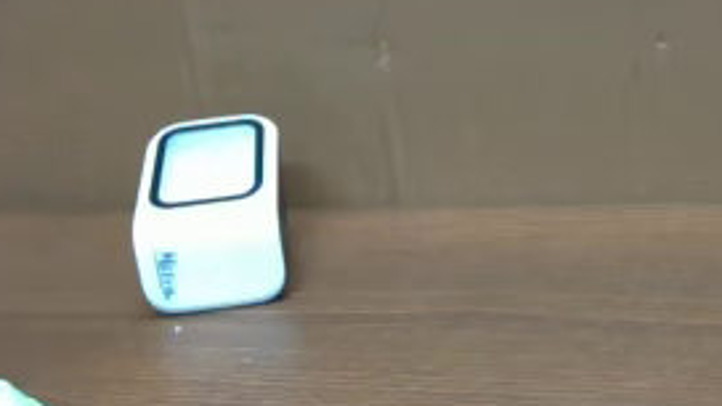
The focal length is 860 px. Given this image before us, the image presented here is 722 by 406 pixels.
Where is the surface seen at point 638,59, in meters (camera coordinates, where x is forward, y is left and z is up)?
(0.570, -0.188, 0.097)

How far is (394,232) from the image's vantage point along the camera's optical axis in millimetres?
622

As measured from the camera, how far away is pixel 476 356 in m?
0.46

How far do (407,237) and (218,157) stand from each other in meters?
0.14

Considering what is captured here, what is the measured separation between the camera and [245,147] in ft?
1.91

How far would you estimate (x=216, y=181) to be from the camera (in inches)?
21.94

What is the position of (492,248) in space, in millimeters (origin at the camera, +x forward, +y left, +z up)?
(578, -90, -31)

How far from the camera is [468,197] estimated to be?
648 mm

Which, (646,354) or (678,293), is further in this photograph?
(678,293)

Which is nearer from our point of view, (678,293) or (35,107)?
(678,293)

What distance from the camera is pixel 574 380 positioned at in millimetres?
427

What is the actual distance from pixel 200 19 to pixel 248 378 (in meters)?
0.30

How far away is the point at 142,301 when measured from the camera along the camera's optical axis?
0.58 meters

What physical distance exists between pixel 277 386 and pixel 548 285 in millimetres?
177

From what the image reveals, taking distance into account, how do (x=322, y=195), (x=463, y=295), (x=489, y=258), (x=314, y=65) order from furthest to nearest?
(x=322, y=195)
(x=314, y=65)
(x=489, y=258)
(x=463, y=295)

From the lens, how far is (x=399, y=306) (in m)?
0.52

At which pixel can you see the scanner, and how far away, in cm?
[213, 216], 53.5 cm

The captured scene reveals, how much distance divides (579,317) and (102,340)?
0.29 meters
